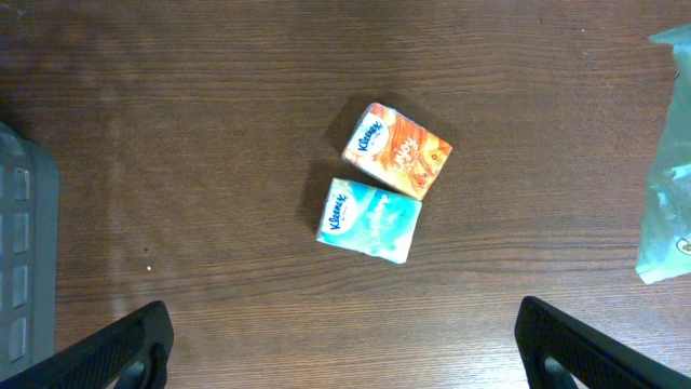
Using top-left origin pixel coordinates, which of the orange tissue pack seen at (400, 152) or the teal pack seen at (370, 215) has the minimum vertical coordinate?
the orange tissue pack

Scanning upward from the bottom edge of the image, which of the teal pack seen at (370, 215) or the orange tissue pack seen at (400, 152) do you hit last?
the orange tissue pack

